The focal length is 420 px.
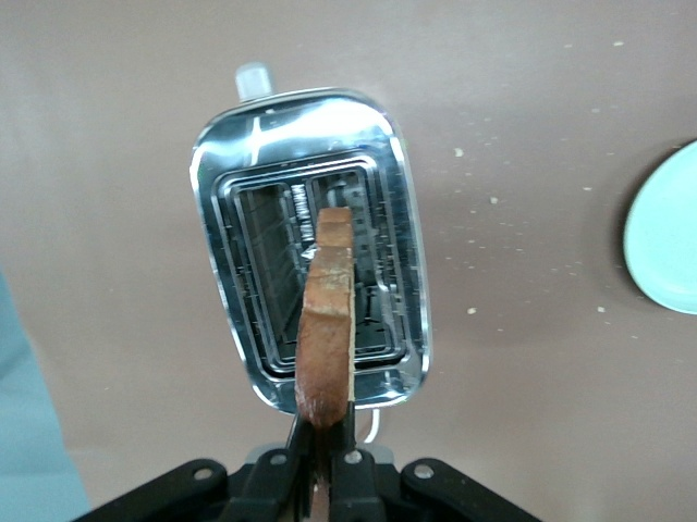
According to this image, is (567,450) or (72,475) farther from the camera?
(72,475)

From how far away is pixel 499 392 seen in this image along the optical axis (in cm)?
53.7

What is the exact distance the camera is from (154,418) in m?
0.580

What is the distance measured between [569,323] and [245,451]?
460mm

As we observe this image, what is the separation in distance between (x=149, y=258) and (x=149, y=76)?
0.205 metres

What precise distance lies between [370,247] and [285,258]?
66mm

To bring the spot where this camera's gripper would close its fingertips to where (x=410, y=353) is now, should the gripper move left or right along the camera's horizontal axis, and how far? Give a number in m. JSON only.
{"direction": "right", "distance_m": 0.055}

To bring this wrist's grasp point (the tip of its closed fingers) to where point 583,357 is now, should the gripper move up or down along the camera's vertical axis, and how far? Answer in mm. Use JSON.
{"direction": "down", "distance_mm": 50}

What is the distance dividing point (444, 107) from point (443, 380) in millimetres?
327

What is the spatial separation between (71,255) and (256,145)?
0.371 metres

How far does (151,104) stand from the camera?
17.85 inches

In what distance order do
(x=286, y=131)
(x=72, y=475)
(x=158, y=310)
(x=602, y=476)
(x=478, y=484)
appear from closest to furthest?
(x=478, y=484) → (x=286, y=131) → (x=158, y=310) → (x=602, y=476) → (x=72, y=475)

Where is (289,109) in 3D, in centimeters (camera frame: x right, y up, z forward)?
(-4.1, 10.2, 27.5)

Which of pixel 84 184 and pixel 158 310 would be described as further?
pixel 158 310

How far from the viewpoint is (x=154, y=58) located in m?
0.439

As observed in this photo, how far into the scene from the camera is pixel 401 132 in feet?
1.472

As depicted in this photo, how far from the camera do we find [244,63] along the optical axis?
1.434ft

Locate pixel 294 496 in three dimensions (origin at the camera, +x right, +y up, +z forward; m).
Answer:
(-0.015, -0.062, 0.112)

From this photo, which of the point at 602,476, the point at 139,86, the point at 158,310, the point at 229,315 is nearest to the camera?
the point at 229,315

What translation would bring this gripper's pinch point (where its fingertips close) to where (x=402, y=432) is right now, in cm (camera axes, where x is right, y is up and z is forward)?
(7.8, -16.1, 40.0)

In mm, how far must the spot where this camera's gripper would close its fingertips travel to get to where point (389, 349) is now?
168

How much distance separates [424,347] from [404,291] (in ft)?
0.167

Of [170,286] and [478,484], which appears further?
[170,286]

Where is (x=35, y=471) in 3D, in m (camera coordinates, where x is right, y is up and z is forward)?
(-0.471, -0.306, 0.623)

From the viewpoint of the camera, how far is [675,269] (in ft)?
1.534

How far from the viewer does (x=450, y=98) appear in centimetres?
43.6

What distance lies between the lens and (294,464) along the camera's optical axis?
11.6cm
